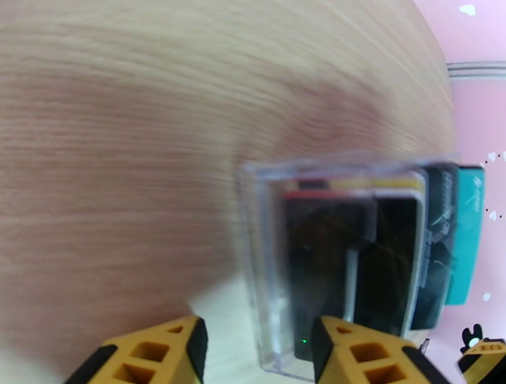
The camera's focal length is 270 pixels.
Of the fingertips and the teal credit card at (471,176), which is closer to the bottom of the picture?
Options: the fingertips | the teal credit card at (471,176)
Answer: the fingertips
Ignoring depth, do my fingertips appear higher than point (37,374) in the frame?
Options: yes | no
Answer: yes
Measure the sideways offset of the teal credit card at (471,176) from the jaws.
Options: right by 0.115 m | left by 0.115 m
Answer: right by 0.115 m
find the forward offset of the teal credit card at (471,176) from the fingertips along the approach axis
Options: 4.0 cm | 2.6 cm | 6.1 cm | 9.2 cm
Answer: 4.0 cm
